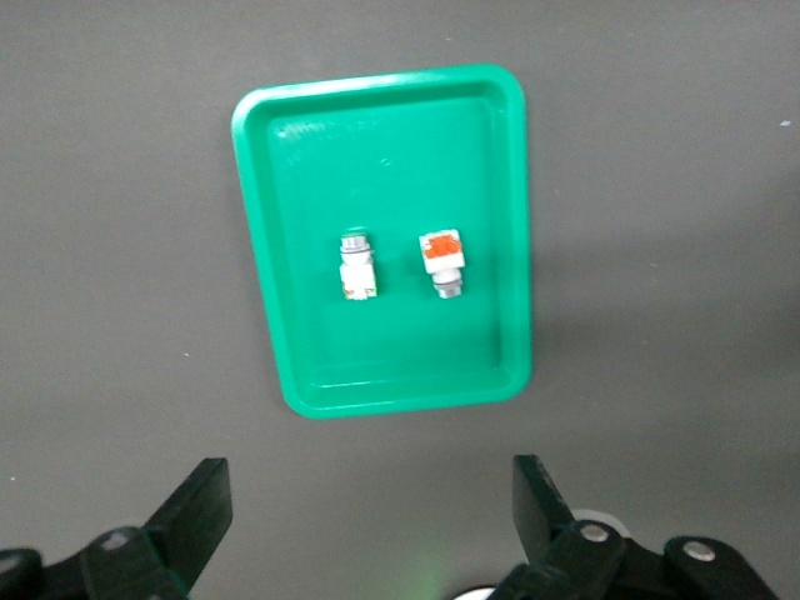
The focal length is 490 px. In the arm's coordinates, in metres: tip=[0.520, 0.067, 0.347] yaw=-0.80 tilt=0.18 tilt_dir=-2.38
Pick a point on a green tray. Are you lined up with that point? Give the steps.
Green tray: at (398, 156)
Where the gripper would land: (394, 274)
Offset right in the picture ≈ 0.007 m
Offset up in the picture ≈ 0.117 m
Picture right, in the arm's axes = (cos(yaw), sin(yaw)) = (cos(-0.80), sin(-0.80)) = (0.697, -0.717)
Picture up, in the arm's axes = (-sin(yaw), cos(yaw)) = (0.717, 0.697)
Move = offset right * picture right + offset up * picture up = 0.007 * (0.697, -0.717) + 0.117 * (0.717, 0.697) = (0.089, 0.077) m
Goal = tip + move = (0.520, 0.067) + (0.089, 0.077) = (0.609, 0.144) m
Length of the move = sqrt(0.089^2 + 0.077^2) = 0.118 m
Lined up (within 0.02 m)? 0.118 >= 0.02, so no
